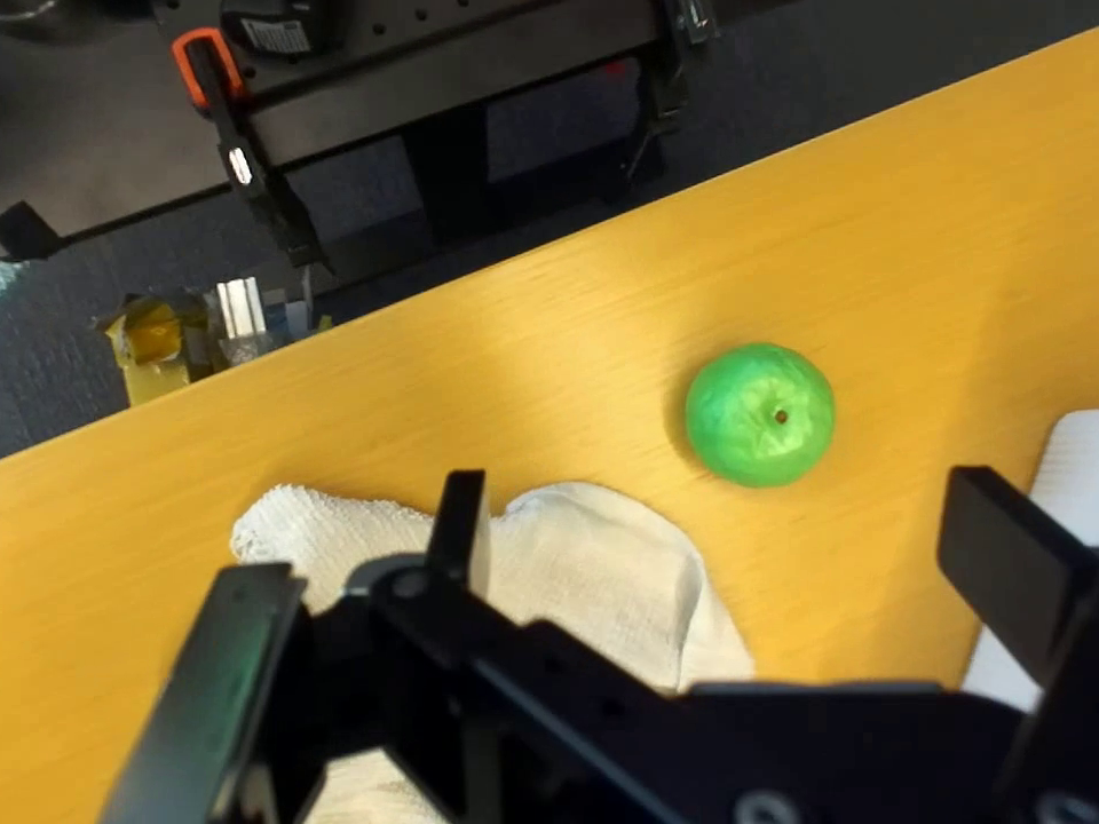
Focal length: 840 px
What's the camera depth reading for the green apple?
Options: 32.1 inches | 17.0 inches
17.0 inches
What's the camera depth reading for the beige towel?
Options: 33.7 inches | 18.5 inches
18.5 inches
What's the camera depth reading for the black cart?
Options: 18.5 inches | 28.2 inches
18.5 inches
